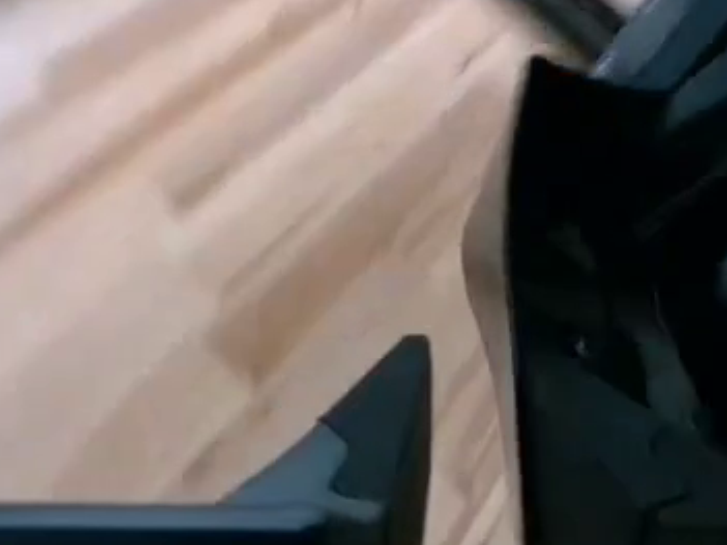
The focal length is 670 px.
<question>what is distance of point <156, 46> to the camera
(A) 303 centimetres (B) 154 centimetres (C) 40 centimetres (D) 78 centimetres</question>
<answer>(C)</answer>
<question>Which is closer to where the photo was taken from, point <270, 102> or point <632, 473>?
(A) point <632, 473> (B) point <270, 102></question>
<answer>(A)</answer>
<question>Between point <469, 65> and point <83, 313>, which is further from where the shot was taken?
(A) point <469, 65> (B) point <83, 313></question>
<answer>(A)</answer>
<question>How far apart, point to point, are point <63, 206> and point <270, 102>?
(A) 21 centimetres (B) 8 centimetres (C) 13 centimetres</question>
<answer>(C)</answer>
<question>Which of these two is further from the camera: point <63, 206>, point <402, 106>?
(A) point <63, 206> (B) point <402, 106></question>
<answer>(B)</answer>
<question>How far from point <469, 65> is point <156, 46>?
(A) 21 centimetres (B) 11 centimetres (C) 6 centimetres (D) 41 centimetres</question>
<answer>(A)</answer>
